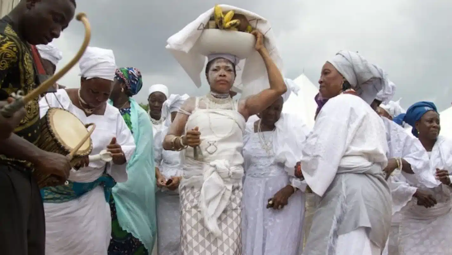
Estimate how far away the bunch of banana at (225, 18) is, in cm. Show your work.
Opposite edges: (213, 20), (239, 20)
Physical size ≈ 22.7 cm
Size in the image = 239 - 213 = 26 px
Focal length ≈ 510 px
Depth = focal length × physical size / size in the image = 510 × 22.7 / 26 = 445.3 cm
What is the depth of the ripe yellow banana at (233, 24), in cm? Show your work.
Opposite edges: (225, 24), (239, 24)
Physical size ≈ 12.8 cm
Size in the image = 239 - 225 = 14 px
Depth = focal length × physical size / size in the image = 510 × 12.8 / 14 = 466.3 cm
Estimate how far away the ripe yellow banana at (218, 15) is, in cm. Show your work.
Opposite edges: (218, 5), (218, 28)
Physical size ≈ 20.4 cm
Size in the image = 28 - 5 = 23 px
Depth = focal length × physical size / size in the image = 510 × 20.4 / 23 = 452.3 cm
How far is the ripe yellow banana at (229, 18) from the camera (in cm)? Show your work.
Opposite edges: (232, 10), (224, 24)
Physical size ≈ 14.3 cm
Size in the image = √((232 - 224)² + (24 - 10)²) = 16 px
Depth = focal length × physical size / size in the image = 510 × 14.3 / 16 = 455.8 cm
